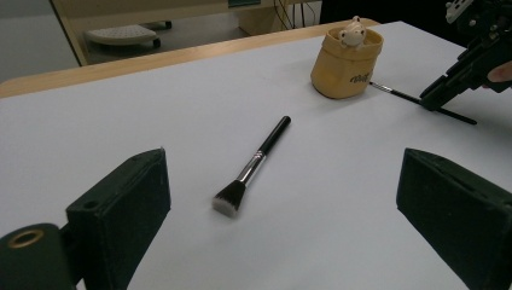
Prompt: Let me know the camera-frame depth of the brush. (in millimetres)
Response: about 260 mm

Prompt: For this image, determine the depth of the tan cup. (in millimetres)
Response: about 334 mm

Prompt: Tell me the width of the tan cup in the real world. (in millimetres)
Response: about 76 mm

